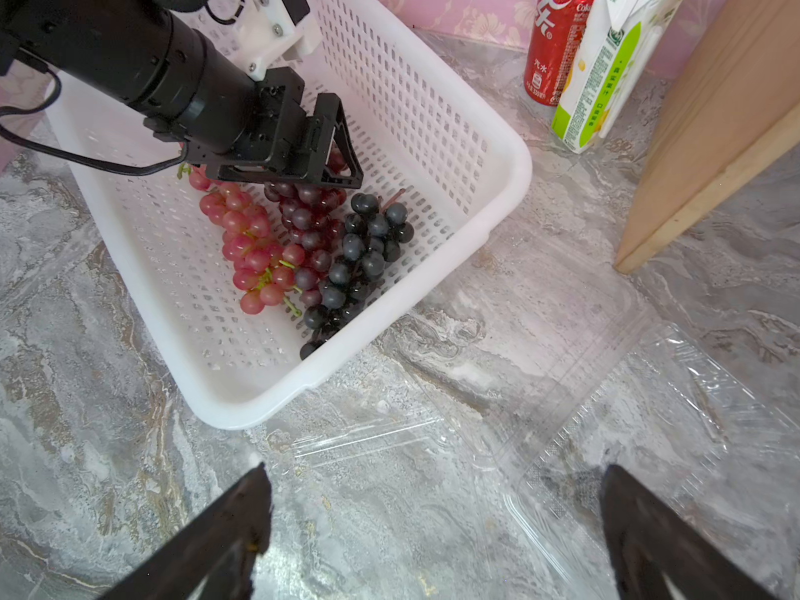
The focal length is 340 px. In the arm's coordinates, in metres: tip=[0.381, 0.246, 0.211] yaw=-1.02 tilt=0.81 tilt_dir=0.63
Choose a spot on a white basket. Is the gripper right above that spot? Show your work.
White basket: at (434, 144)
Going straight down, the gripper lands at: (449, 447)
Error right in the image ≈ -0.009 m
Error up in the image ≈ 0.238 m
Image right, in the arm's axes = (cos(yaw), sin(yaw)) = (cos(-1.02), sin(-1.02)) = (0.523, -0.852)
Image up, in the arm's axes = (-sin(yaw), cos(yaw)) = (0.852, 0.523)
Move = error right × image right + error up × image up = -0.009 × (0.523, -0.852) + 0.238 × (0.852, 0.523) = (0.198, 0.132) m
New position = tip + move = (0.381, 0.246) + (0.198, 0.132) = (0.579, 0.378) m
Distance to move = √(0.198² + 0.132²) = 0.238 m
Lined up (within 0.02 m)? 0.238 ≥ 0.02, so no
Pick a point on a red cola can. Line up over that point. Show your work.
Red cola can: at (544, 59)
Going straight down, the gripper lands at: (449, 447)
Error right in the image ≈ 0.094 m
Error up in the image ≈ 0.317 m
Image right, in the arm's axes = (cos(yaw), sin(yaw)) = (cos(-1.02), sin(-1.02)) = (0.523, -0.852)
Image up, in the arm's axes = (-sin(yaw), cos(yaw)) = (0.852, 0.523)
Move = error right × image right + error up × image up = 0.094 × (0.523, -0.852) + 0.317 × (0.852, 0.523) = (0.319, 0.086) m
New position = tip + move = (0.381, 0.246) + (0.319, 0.086) = (0.700, 0.332) m
Distance to move = √(0.319² + 0.086²) = 0.330 m
Lined up to begin with (within 0.02 m)? 0.330 ≥ 0.02, so no
